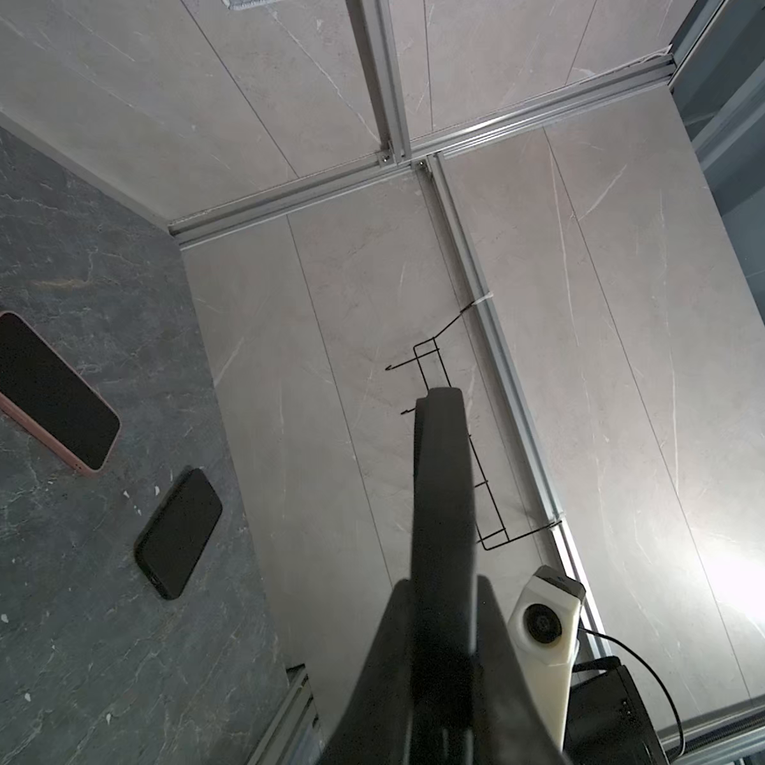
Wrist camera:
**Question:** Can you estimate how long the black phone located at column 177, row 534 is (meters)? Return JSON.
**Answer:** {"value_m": 0.146}

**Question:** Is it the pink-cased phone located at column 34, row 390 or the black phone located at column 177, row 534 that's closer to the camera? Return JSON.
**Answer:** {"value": "pink-cased phone"}

